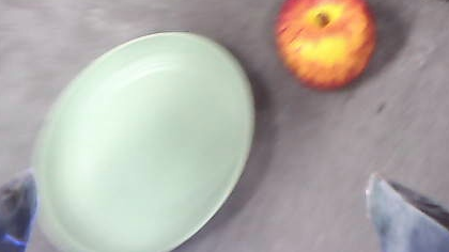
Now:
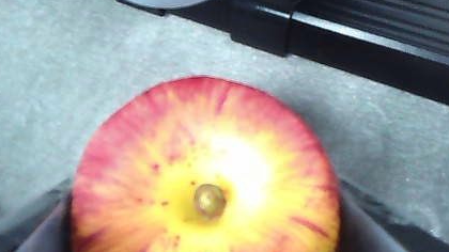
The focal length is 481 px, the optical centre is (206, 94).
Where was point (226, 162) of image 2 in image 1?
[331, 4]
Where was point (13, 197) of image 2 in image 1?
[245, 50]
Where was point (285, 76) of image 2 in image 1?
out of view
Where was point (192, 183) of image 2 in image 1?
[319, 11]
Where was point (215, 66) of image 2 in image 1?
out of view
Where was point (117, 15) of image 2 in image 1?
out of view
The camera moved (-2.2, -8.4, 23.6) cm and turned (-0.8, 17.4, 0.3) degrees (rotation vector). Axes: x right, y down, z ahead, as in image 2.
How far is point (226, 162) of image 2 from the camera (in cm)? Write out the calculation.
In image 1: (331, 4)
Lens distortion: small
Without the rotation = (331, 4) rotated by (0.8, -17.4, -0.3) degrees = (182, 0)
Shift in y = 0 - 162 = -162 px
Pixels from centre = 0 - 94 = -94 px
Depth = (focal length * move down - pixels from centre * move ahead) / shift = (481 * (-8.4) - (-94) * 23.6) / (-162) = (-4040.4 - (-2218.4)) / (-162) = -1822 / (-162) = 11.2 cm
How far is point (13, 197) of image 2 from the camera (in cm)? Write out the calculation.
In image 1: (245, 50)
Lens distortion: small
Without the rotation = (245, 50) rotated by (0.8, -17.4, -0.3) degrees = (97, 42)
Shift in y = 42 - 197 = -155 px
Pixels from centre = 42 - 94 = -52 px
Depth = (focal length * move down - pixels from centre * move ahead) / shift = (481 * (-8.4) - (-52) * 23.6) / (-155) = (-4040.4 - (-1227.2)) / (-155) = -2813.2 / (-155) = 18.1 cm
